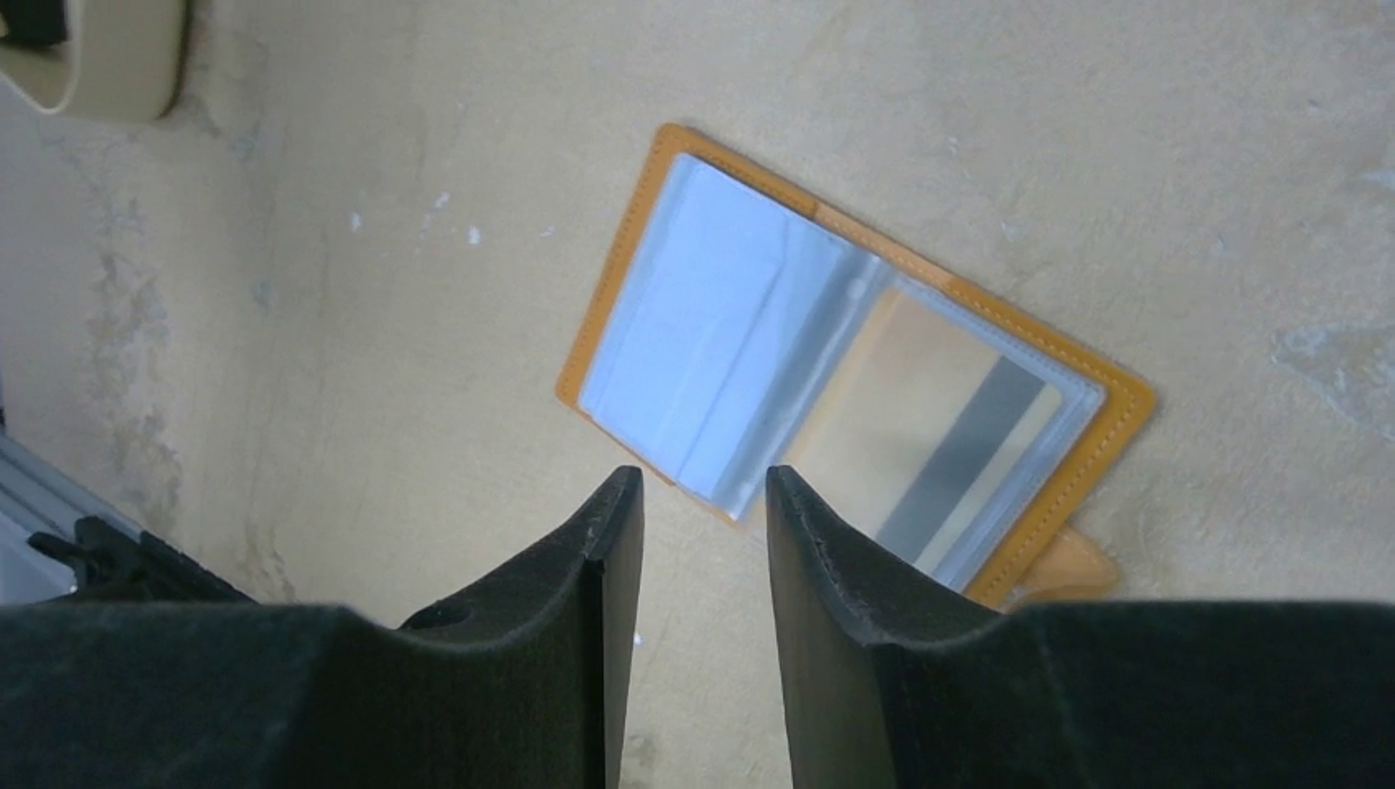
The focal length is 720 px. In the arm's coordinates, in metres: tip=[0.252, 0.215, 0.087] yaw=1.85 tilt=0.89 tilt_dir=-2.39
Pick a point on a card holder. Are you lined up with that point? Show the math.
Card holder: at (782, 344)
Where the gripper would land if it went straight down: (831, 427)
Gap right in the image ≈ -0.015 m
Gap up in the image ≈ 0.024 m
Image right, in the arm's axes = (cos(yaw), sin(yaw)) = (cos(1.85), sin(1.85)) = (-0.276, 0.961)
Image up, in the arm's axes = (-sin(yaw), cos(yaw)) = (-0.961, -0.276)
Move = gap right * image right + gap up * image up = -0.015 * (-0.276, 0.961) + 0.024 * (-0.961, -0.276) = (-0.019, -0.021) m
Goal = tip + move = (0.252, 0.215) + (-0.019, -0.021) = (0.233, 0.194) m
Distance to move = sqrt((-0.019)^2 + (-0.021)^2) = 0.028 m
Lined up (within 0.02 m)? 0.028 >= 0.02, so no
